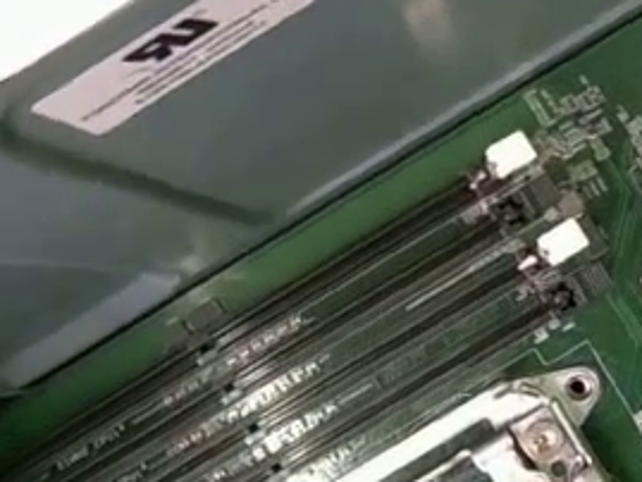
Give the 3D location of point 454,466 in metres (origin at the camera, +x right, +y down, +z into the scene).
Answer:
(0.029, 0.049, 0.200)

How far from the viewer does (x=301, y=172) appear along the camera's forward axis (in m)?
0.18

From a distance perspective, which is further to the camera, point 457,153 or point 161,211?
point 457,153

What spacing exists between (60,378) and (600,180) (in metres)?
0.13

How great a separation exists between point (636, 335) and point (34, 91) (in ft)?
0.47

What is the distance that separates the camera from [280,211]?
204 millimetres

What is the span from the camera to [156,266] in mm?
191

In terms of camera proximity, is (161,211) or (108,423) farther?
(108,423)

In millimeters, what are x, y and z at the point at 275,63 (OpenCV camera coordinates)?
(-5, -22, 123)

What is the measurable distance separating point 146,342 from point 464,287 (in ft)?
0.24

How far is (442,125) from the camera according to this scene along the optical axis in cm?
20.4

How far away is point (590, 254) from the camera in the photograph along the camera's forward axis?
199 millimetres

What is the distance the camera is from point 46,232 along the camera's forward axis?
0.14 m

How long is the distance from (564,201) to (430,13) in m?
0.08

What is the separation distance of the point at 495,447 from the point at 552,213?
52 millimetres

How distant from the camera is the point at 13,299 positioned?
0.17 meters

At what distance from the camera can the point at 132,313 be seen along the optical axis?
0.22 m

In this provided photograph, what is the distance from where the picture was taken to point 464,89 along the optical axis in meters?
0.19

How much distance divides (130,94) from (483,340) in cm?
11.4

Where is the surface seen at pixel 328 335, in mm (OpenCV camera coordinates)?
(2, 21, 209)
